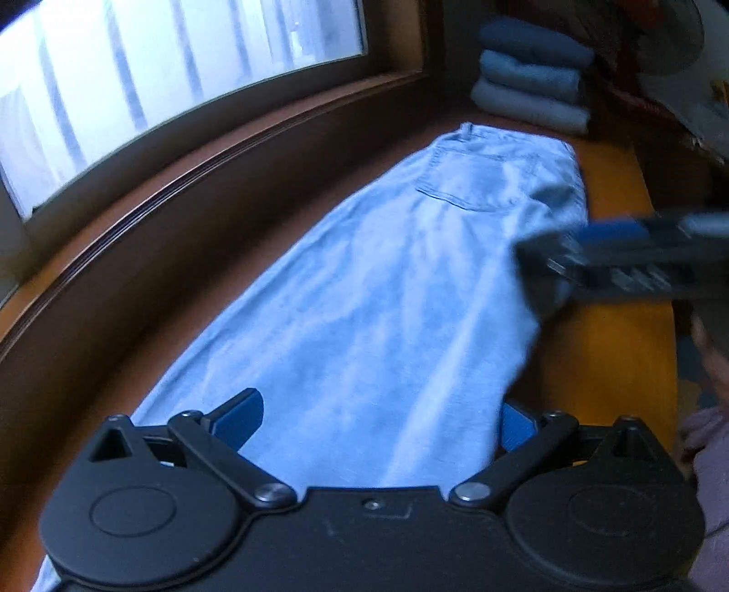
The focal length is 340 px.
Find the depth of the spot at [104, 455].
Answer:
6.5 cm
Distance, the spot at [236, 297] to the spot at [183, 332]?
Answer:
5.8 cm
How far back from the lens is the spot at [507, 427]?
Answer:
11.1 cm
